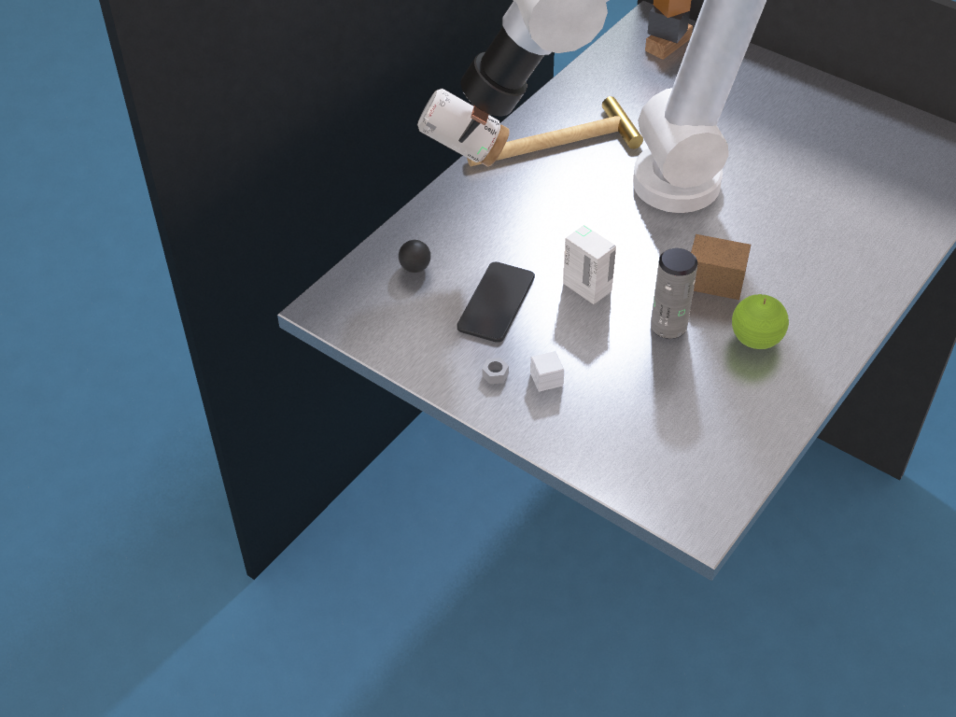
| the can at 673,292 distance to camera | 1.8 m |
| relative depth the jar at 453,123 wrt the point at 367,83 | -0.3 m |
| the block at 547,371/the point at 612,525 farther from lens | The point at 612,525 |
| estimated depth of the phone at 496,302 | 1.9 m |
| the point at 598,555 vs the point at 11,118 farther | The point at 11,118 |
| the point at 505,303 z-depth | 1.9 m |
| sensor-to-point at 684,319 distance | 1.8 m |
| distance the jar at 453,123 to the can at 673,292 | 0.4 m |
